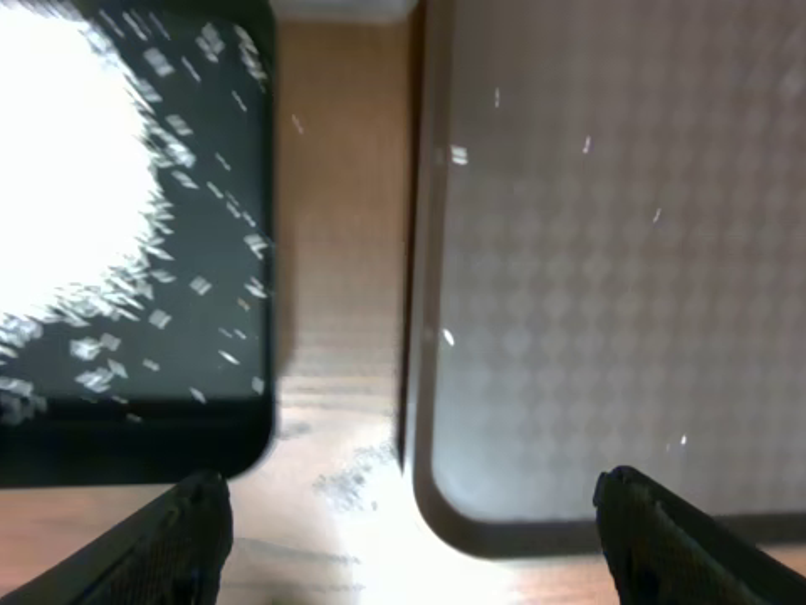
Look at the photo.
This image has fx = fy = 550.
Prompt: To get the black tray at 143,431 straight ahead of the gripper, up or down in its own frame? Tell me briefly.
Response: Move down.

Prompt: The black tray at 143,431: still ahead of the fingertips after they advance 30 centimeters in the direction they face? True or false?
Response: false

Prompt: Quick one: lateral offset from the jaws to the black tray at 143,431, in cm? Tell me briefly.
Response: It comes to 11.7 centimeters left.

